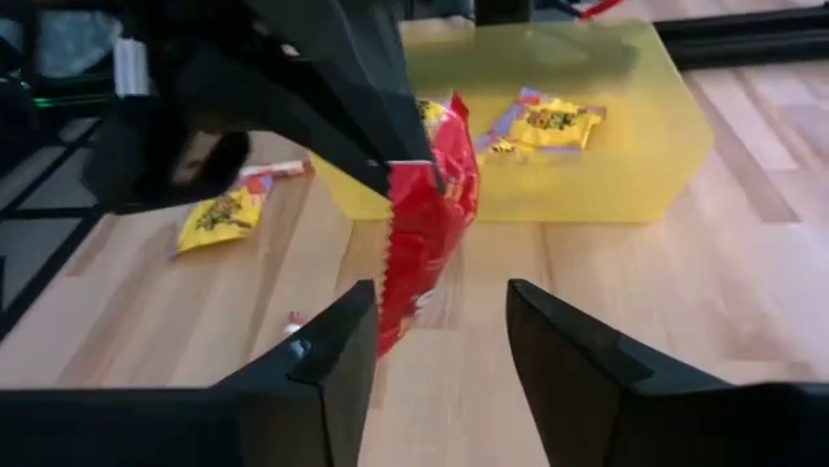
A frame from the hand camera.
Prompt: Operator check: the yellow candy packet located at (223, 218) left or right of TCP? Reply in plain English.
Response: Left, as far as I can tell.

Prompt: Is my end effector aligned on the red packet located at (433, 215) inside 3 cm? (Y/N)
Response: Y

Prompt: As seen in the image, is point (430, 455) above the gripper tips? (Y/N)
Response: N.

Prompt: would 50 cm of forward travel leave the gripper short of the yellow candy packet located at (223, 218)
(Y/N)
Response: N

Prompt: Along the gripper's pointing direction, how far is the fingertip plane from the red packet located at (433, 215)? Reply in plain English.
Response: About 1.3 cm, forward only.

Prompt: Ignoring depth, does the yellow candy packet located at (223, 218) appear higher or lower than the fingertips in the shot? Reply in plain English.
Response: The yellow candy packet located at (223, 218) is higher in the shot.

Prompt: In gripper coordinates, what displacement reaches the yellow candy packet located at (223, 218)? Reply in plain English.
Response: Shift 15.8 cm left, 5.1 cm down and 21.6 cm forward.

